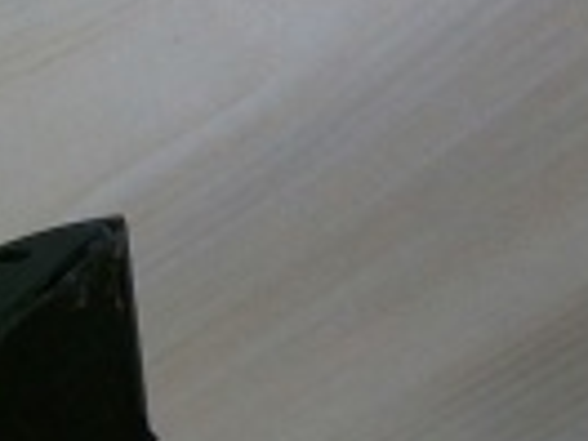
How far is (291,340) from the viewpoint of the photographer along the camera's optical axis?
18.9 cm

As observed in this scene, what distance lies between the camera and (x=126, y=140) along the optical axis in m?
0.20

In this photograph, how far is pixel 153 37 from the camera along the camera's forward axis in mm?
204

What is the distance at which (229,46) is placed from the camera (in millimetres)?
198

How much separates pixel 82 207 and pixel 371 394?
0.07 m

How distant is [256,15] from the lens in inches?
7.73

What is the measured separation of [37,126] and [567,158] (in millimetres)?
108

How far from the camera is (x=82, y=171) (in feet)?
0.68

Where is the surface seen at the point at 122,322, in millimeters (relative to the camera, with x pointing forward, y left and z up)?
(98, 16, -10)

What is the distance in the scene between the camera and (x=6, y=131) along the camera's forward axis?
0.21m

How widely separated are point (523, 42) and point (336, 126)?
0.130 feet

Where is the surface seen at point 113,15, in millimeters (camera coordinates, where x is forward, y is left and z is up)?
(207, 35, 42)

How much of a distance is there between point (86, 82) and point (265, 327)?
2.46 inches

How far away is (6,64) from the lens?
0.21 m

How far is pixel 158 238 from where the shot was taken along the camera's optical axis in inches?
7.89

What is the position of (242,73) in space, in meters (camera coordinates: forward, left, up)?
(0.196, 0.009, 0.029)
